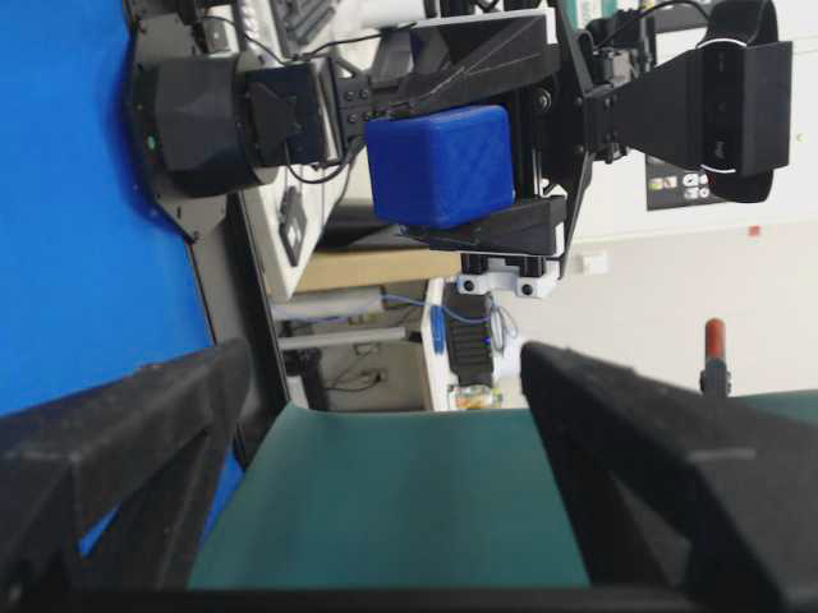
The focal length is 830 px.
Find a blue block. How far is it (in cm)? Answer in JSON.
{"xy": [441, 171], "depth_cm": 29.0}
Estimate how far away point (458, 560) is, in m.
0.69
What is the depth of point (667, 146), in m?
0.39
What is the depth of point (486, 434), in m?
0.87
